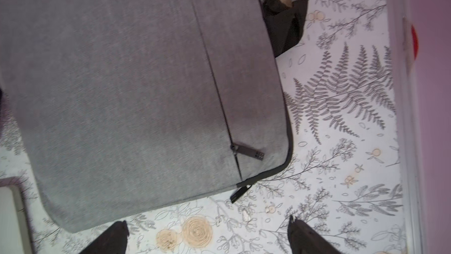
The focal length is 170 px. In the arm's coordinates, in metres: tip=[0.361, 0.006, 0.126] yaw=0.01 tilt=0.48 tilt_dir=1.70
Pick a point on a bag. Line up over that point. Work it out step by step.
Bag: pixel (140, 74)
Going straight down, the gripper lands at: (213, 186)
Error right in the image: about -0.076 m
Error up in the image: about 0.111 m
Image right, in the arm's axes = (cos(yaw), sin(yaw)) = (cos(0.01), sin(0.01)) = (1.000, 0.010)
Image up, in the arm's axes = (-sin(yaw), cos(yaw)) = (-0.010, 1.000)
Move = error right * image right + error up * image up = -0.076 * (1.000, 0.010) + 0.111 * (-0.010, 1.000) = (-0.077, 0.110) m
Goal = tip + move = (0.361, 0.006) + (-0.077, 0.110) = (0.284, 0.116) m
Distance to move = sqrt((-0.077)^2 + 0.110^2) = 0.134 m
Already lined up (within 0.02 m)? 0.134 >= 0.02, so no
